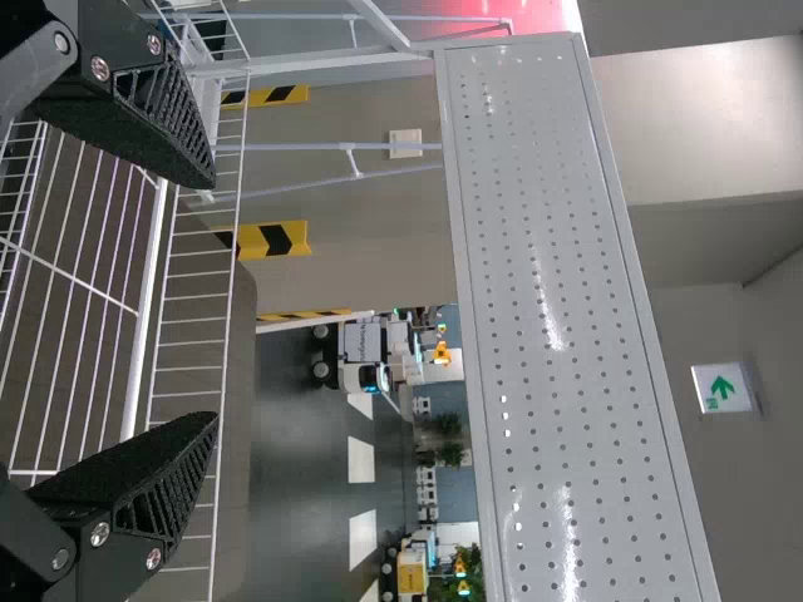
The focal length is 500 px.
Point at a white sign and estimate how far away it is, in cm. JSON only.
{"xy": [723, 388], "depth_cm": 230.3}
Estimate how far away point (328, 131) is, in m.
1.886
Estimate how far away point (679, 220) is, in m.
1.741
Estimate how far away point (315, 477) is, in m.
4.672
